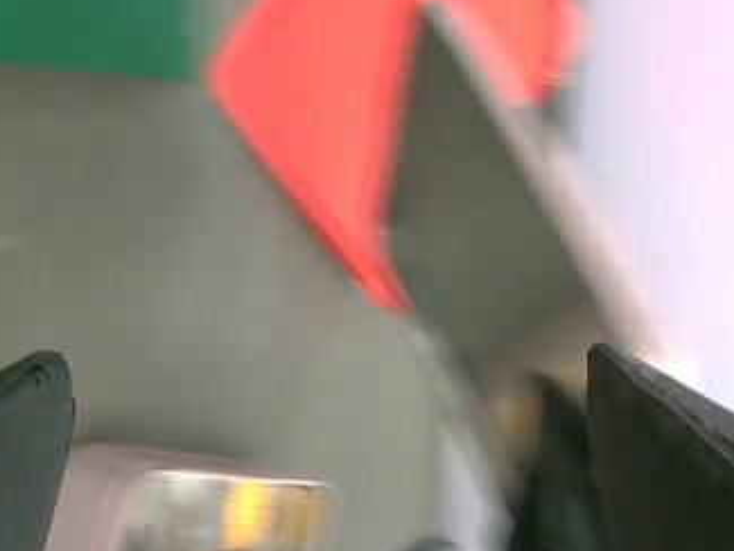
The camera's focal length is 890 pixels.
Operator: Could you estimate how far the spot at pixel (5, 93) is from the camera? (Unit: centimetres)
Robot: Estimated at 39.3 cm.
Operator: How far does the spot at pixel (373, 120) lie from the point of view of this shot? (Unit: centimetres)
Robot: I'd say 62.7 cm.
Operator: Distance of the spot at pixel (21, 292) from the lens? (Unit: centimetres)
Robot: Depth: 41.3 cm.
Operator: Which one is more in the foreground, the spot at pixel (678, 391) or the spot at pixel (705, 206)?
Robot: The spot at pixel (678, 391) is in front.
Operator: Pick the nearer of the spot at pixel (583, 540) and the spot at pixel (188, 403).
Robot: The spot at pixel (583, 540) sits closer.
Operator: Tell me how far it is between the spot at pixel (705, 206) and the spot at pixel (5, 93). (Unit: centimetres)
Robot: Looks like 60.1 cm.
